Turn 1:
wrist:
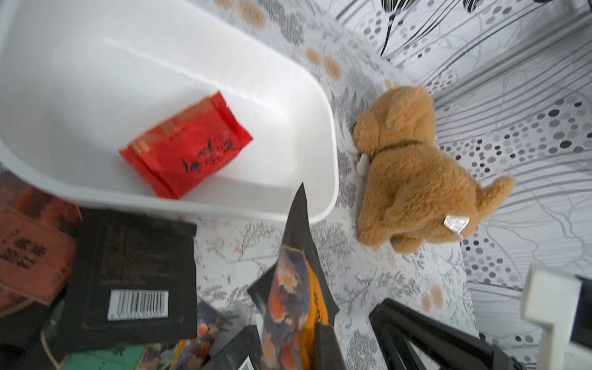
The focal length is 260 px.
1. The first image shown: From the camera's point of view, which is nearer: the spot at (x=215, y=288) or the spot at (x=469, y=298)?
the spot at (x=215, y=288)
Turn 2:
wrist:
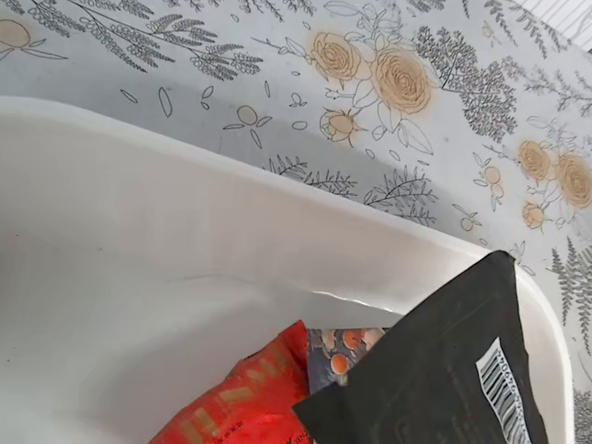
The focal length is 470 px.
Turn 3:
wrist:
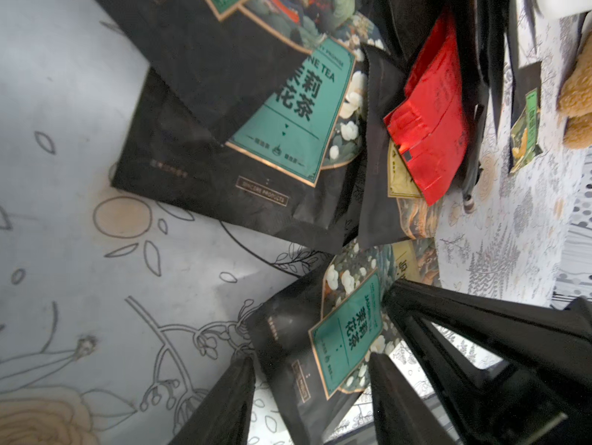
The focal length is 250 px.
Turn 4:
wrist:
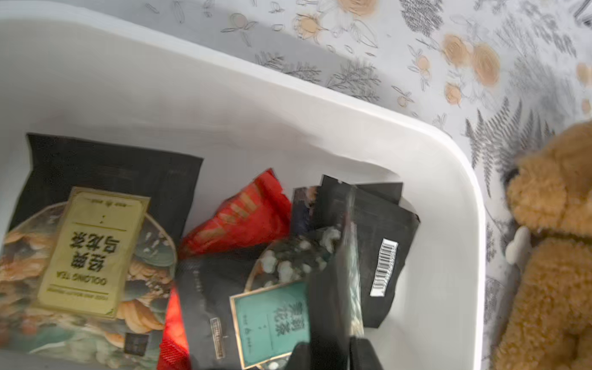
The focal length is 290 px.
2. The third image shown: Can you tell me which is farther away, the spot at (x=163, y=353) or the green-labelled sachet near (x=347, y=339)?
the green-labelled sachet near (x=347, y=339)
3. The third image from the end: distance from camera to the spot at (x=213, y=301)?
217 mm
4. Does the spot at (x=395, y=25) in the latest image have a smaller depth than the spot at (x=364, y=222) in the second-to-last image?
no
